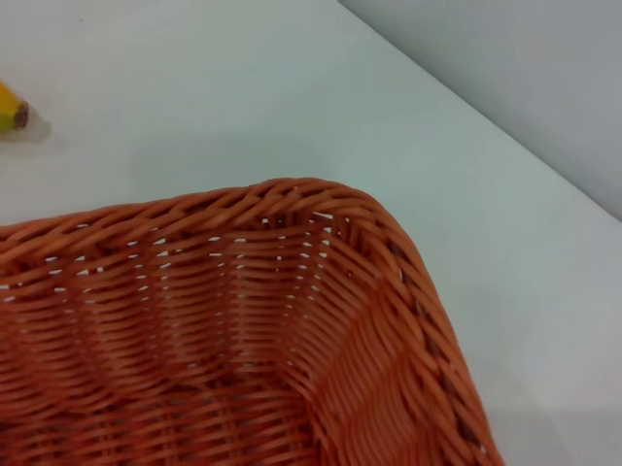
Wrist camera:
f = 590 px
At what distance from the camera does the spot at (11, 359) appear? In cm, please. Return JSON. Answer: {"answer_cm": 21.0}
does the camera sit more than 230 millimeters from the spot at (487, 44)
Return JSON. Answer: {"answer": true}
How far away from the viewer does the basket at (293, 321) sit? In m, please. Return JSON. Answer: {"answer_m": 0.238}
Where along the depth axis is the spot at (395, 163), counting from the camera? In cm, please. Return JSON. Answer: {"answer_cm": 34.9}
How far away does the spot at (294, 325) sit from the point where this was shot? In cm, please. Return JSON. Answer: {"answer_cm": 23.9}
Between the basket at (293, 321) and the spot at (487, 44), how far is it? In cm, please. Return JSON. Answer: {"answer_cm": 21.5}
